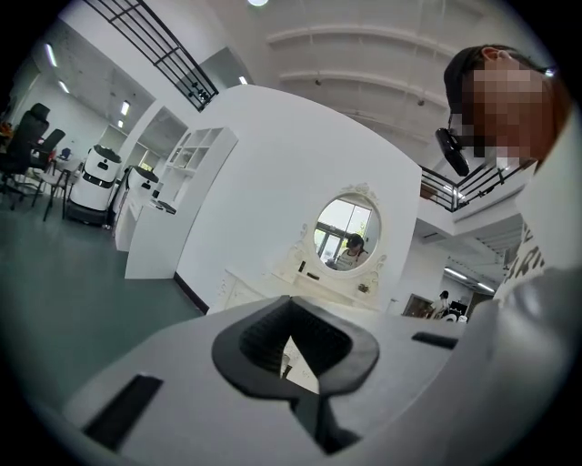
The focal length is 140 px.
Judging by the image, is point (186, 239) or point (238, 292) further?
point (186, 239)

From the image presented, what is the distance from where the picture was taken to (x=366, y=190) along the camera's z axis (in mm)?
914

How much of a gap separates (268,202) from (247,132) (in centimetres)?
113.1

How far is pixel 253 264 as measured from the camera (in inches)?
41.94

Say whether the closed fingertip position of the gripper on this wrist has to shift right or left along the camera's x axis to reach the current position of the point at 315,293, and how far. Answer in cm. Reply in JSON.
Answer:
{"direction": "right", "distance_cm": 15.9}

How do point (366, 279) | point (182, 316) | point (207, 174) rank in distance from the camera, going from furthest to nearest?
point (207, 174) > point (182, 316) > point (366, 279)

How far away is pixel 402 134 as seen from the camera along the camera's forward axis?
3733 millimetres

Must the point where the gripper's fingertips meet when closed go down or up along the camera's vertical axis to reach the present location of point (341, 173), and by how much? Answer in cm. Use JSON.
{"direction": "up", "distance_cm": 51.8}

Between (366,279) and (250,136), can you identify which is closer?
(366,279)

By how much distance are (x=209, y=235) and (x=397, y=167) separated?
1.857m

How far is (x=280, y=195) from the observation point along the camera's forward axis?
1.126 m

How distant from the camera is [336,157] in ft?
3.496

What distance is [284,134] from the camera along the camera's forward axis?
1.290 metres

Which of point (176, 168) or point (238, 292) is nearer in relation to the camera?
point (238, 292)

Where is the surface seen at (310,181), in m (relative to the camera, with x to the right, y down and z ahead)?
(0.167, -0.404, 1.077)

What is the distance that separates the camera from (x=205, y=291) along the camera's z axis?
3.805ft

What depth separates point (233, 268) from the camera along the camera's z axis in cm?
111.5

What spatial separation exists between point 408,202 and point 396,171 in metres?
0.283

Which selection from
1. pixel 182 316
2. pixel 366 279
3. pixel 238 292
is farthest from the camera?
pixel 182 316

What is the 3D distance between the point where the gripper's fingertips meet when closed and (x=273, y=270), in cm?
79.4

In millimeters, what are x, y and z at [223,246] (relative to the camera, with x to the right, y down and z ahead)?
(-620, 142, 1196)

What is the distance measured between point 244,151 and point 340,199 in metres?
1.211

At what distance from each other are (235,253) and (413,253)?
4.088 metres

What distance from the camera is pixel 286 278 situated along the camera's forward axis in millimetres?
840

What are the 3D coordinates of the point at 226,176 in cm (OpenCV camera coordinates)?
(-70.7, -61.5, 139.9)

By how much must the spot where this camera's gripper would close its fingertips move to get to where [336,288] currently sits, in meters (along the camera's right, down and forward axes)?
(0.268, 0.297, 0.658)

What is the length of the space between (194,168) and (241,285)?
5.105 feet
